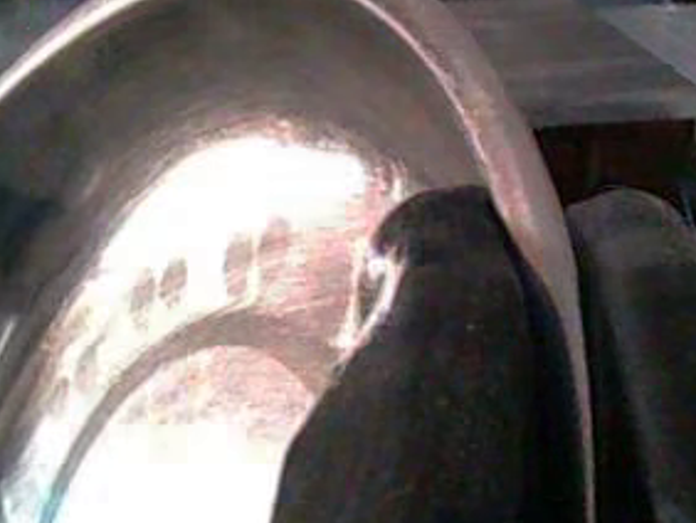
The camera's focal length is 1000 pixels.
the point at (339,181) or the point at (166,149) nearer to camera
point at (339,181)
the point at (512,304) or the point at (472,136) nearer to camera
point at (512,304)
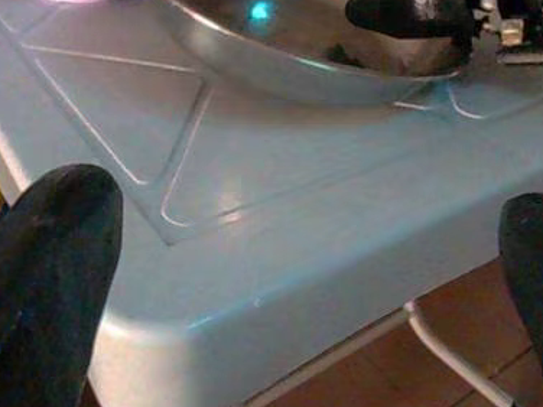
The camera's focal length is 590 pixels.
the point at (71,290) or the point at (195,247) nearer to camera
point at (71,290)
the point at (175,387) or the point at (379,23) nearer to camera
point at (175,387)
